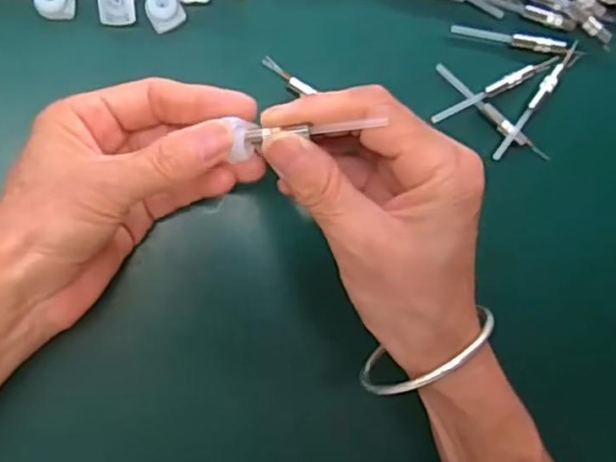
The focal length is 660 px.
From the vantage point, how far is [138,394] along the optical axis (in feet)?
1.030

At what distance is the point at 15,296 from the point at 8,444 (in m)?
0.096

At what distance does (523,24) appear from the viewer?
1.175 feet

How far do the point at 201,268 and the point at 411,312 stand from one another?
118mm

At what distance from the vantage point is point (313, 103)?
0.261 metres

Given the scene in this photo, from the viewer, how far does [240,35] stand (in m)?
0.330

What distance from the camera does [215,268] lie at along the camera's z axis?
32.8cm

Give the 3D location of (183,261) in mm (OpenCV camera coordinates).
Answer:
(-63, 16, 325)

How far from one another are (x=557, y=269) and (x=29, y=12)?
321mm

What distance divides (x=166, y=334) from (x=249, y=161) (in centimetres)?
10.1

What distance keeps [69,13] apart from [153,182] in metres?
0.112

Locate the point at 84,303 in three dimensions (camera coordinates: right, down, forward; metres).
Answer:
(-0.096, 0.031, 0.272)

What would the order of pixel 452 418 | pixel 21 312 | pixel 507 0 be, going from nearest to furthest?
pixel 21 312, pixel 452 418, pixel 507 0

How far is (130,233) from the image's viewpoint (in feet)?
0.982

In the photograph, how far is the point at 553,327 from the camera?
409 mm

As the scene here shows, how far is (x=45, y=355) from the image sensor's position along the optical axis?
0.983 feet

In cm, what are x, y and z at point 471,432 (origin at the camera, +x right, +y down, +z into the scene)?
(6.9, 8.7, 28.3)

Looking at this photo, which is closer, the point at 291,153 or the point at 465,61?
the point at 291,153

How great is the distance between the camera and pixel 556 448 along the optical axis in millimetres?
415

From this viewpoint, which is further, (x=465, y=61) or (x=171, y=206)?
(x=465, y=61)

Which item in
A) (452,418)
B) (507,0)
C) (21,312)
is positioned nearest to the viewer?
(21,312)

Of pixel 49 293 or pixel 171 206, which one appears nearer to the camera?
pixel 49 293

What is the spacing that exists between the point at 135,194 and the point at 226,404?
12.6 cm
